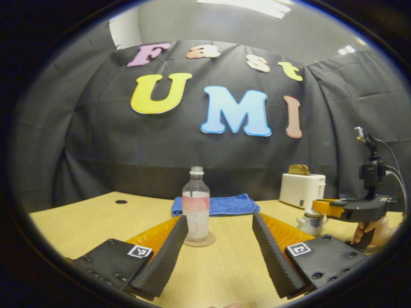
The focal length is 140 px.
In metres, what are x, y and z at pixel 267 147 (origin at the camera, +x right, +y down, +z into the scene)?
(0.324, -0.038, 0.661)

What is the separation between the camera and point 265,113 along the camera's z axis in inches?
26.76

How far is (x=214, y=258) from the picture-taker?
0.668ft

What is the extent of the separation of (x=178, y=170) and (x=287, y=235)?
579 millimetres

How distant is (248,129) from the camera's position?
0.656m

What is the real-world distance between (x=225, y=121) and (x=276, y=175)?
1.383ft

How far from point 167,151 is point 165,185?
0.184 meters

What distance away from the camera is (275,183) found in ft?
2.136

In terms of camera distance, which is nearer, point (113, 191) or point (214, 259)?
point (214, 259)

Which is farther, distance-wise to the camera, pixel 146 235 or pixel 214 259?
pixel 214 259

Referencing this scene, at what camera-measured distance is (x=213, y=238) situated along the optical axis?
0.962 ft

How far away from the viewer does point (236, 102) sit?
2.208 ft

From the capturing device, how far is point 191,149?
2.079 feet

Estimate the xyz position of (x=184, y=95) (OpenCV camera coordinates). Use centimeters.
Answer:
(-11.6, -35.4, 66.1)

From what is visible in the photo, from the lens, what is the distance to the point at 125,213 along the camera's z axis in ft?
1.278

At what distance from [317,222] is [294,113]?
756 mm

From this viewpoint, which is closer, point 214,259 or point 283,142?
point 214,259
